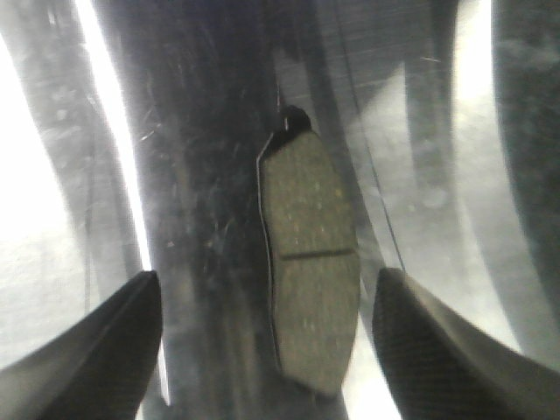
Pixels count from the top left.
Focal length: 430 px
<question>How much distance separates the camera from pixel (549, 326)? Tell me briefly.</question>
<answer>Close to 19 cm.</answer>
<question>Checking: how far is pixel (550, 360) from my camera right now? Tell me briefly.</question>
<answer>20 cm or so.</answer>
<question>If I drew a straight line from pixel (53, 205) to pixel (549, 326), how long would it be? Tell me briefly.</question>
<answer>Just about 22 cm.</answer>
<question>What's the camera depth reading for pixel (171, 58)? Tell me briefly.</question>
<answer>It's 19 cm away.</answer>
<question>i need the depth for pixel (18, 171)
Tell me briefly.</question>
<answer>It's about 18 cm away.</answer>
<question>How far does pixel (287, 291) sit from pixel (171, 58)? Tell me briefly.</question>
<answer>About 11 cm apart.</answer>
